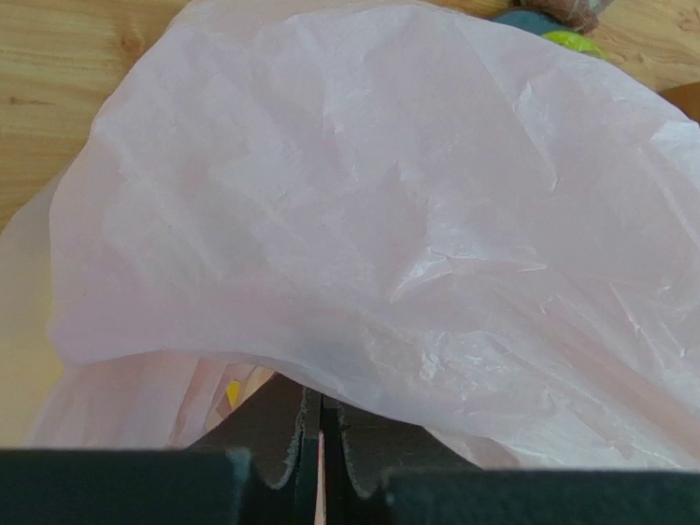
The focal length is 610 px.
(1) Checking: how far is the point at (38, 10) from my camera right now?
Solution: 304 millimetres
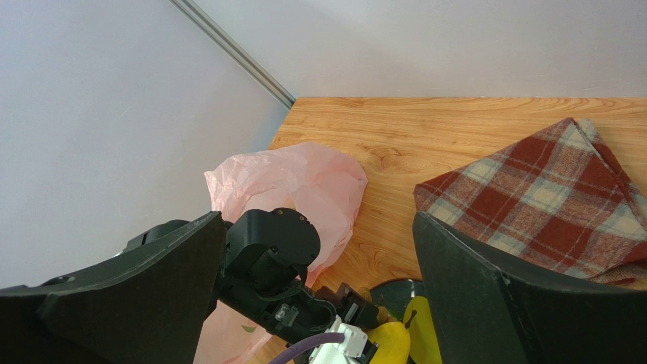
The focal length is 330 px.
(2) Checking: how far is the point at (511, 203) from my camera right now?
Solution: 437 millimetres
